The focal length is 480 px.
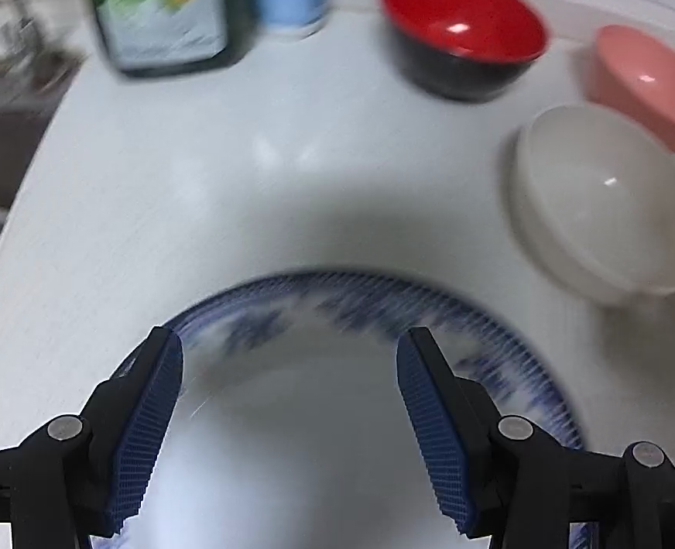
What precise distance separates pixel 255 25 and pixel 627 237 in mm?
318

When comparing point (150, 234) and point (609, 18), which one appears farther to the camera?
point (609, 18)

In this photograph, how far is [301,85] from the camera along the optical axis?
12.37 inches

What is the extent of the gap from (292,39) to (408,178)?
158 millimetres

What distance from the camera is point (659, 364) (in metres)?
0.23

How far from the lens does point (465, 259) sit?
0.843ft

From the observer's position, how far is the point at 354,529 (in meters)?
0.18

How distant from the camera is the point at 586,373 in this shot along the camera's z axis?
229 millimetres

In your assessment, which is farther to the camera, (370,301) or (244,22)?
(244,22)

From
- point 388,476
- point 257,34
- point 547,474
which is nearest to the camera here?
point 547,474

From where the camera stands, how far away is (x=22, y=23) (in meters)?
0.27

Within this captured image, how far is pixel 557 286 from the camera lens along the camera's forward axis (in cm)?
25.4

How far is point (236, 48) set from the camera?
30.9cm

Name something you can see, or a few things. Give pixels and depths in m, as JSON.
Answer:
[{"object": "white plate", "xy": [296, 464], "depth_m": 0.191}]

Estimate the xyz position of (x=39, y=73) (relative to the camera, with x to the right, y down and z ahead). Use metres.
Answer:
(-0.244, -0.160, 0.309)

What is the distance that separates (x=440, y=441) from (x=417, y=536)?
0.419 ft

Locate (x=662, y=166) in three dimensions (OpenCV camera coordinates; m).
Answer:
(0.210, -0.061, 0.248)

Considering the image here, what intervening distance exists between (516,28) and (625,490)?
329mm
